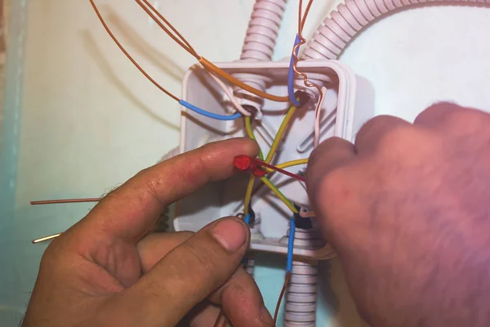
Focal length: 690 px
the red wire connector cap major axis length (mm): 18
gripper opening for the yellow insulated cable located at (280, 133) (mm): 3
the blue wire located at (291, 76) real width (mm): 3
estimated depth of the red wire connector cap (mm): 355
